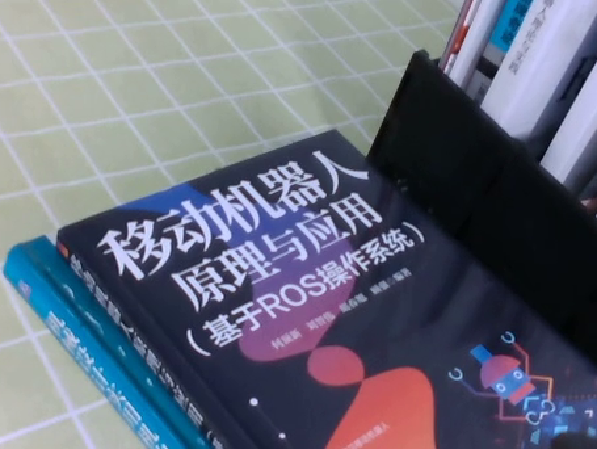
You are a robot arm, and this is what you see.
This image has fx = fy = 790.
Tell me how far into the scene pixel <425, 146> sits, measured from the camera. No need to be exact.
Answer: 0.46 metres
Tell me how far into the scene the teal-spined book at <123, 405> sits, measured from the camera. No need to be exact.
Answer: 0.32 metres
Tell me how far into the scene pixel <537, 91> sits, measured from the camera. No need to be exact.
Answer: 0.42 metres
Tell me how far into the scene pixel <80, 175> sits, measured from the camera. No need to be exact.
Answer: 0.47 metres
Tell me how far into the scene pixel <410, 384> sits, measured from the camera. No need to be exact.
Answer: 0.34 metres
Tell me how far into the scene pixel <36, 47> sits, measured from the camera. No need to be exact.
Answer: 0.55 metres
